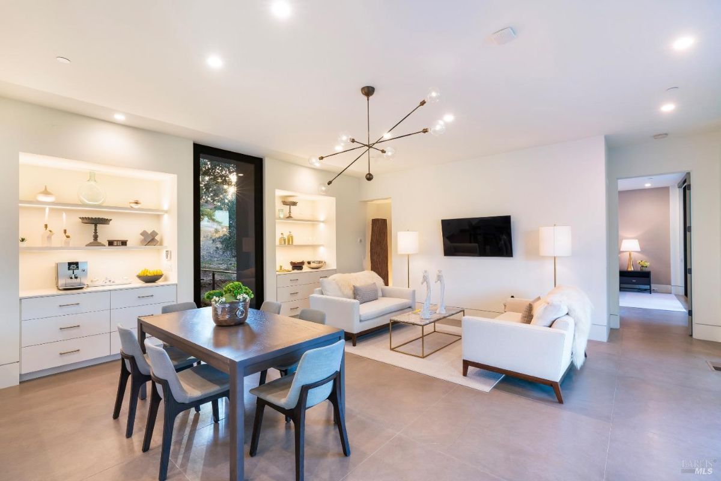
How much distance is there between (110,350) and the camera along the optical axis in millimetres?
3932

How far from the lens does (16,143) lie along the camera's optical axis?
11.1 feet

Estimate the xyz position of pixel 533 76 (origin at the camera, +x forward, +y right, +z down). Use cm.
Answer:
(300, 156, -147)

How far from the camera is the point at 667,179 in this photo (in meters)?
7.52

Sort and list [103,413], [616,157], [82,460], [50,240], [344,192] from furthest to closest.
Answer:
[344,192] → [616,157] → [50,240] → [103,413] → [82,460]

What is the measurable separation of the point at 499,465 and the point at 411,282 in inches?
186

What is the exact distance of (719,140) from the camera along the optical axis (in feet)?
15.2

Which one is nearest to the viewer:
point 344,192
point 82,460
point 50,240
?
point 82,460

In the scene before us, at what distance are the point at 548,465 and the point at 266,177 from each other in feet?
17.2

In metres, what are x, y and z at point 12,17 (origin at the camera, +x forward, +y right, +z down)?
(2.18, -2.27, -1.45)

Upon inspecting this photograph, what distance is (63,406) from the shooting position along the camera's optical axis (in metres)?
2.91

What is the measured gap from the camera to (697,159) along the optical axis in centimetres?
477

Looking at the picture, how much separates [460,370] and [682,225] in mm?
8237

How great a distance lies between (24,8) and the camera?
2.10 metres

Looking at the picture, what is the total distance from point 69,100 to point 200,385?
129 inches

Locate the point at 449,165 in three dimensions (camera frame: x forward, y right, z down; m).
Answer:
(6.22, 1.66, -1.39)

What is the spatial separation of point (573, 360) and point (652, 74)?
8.88 ft

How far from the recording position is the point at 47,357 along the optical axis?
11.6 feet

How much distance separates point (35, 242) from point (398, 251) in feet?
16.9

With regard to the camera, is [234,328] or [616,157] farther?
[616,157]

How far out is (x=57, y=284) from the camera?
3.75 meters

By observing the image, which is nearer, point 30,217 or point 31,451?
point 31,451

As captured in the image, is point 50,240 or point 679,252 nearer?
point 50,240
